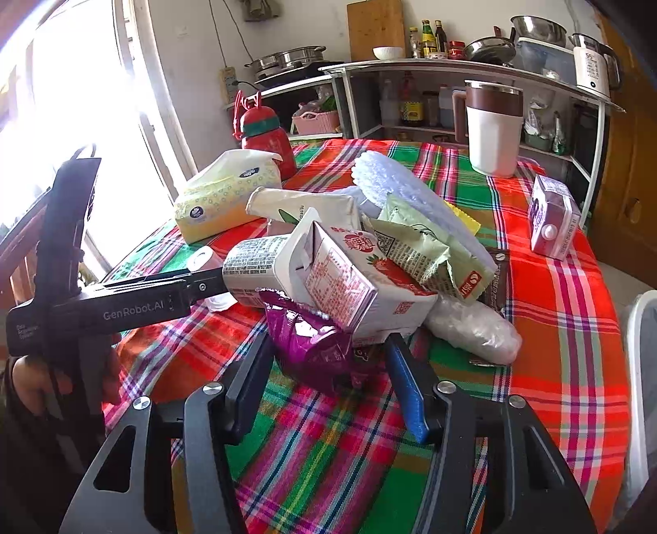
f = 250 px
[request] Please identify which of the green wrapper @ <423, 255> and the crumpled purple wrapper @ <312, 349> is nearest the camera.
[1] the crumpled purple wrapper
[2] the green wrapper
[reply] [1] the crumpled purple wrapper
[request] What is the distance between the camera and the surface at <111, 272>?
[1] 43.2 centimeters
[2] 28.8 centimeters
[3] 64.7 centimeters
[reply] [2] 28.8 centimeters
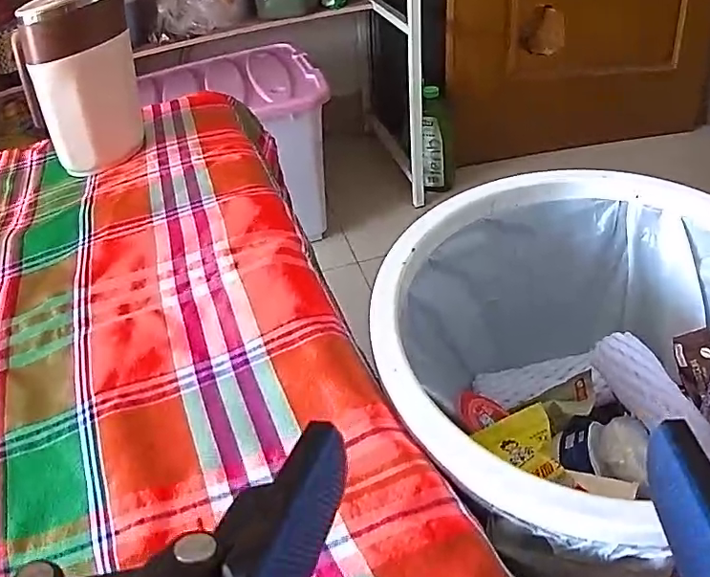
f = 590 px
[request] Please identify which of the white trash bin @ <398, 278> and the pink-lidded box @ <273, 97> is nearest the camera.
[1] the white trash bin
[2] the pink-lidded box
[reply] [1] the white trash bin
[request] What is the distance between the camera and the plaid-clothed table @ <23, 345>?
[1] 14.7 centimeters
[2] 27.9 centimeters
[reply] [2] 27.9 centimeters
